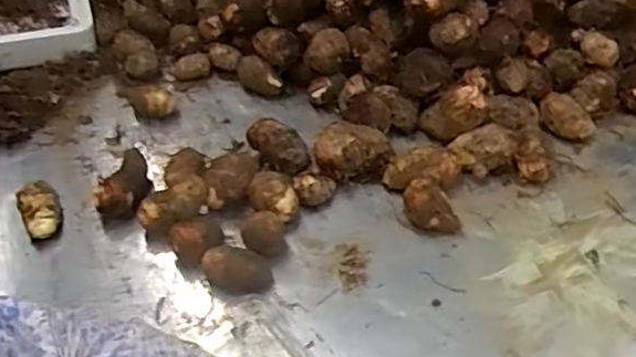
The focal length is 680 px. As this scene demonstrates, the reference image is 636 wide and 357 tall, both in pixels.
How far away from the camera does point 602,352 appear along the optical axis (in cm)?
60.1

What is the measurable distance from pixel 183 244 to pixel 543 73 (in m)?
0.432

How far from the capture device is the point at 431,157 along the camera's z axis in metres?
0.693

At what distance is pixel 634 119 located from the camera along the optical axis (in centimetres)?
76.9

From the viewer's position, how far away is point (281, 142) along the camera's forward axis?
2.372 ft

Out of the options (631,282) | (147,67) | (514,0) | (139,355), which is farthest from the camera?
(147,67)

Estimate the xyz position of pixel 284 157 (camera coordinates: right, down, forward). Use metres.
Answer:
(-0.036, -0.023, 0.723)

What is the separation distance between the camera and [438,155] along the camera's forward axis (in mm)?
694

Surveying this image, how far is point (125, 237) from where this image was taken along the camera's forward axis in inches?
27.66

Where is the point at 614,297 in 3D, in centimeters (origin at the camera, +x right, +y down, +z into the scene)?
(26.2, 10.5, 63.0)

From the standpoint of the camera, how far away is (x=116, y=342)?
0.394m

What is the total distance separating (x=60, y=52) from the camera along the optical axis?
0.842m

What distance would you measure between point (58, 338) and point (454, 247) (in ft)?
1.306

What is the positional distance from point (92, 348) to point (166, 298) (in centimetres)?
26.8

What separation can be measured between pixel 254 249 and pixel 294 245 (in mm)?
46

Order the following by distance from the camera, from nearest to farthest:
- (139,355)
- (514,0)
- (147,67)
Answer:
(139,355)
(514,0)
(147,67)

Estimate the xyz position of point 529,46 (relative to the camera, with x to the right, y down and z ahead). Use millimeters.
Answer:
(240, -150, 788)

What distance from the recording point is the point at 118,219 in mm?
709

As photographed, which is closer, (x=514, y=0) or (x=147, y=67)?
(x=514, y=0)

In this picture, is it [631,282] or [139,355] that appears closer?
[139,355]

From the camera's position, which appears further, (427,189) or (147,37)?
(147,37)

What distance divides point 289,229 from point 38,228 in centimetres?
25.6

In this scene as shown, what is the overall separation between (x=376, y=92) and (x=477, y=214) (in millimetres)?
171
